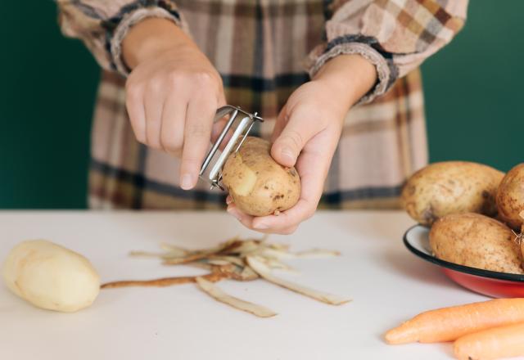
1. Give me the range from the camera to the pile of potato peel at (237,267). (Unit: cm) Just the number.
80.8
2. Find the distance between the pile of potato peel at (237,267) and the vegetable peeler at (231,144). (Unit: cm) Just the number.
12.6
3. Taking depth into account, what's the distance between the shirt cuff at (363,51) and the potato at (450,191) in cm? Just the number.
15.4
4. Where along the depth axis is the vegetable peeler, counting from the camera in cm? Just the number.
73.1
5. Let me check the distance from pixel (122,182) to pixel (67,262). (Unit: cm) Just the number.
44.8
